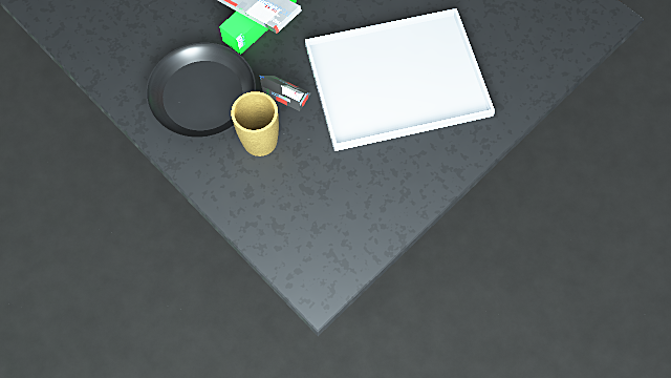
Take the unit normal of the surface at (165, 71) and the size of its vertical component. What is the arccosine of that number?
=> Approximately 38°.
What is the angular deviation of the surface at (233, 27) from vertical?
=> Approximately 89°.
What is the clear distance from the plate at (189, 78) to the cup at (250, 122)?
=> Approximately 0.6 cm.
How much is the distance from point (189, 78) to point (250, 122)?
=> Approximately 12.7 cm.
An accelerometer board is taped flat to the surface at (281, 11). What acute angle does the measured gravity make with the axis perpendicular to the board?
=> Approximately 16°.
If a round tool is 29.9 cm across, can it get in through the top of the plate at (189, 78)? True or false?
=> False.
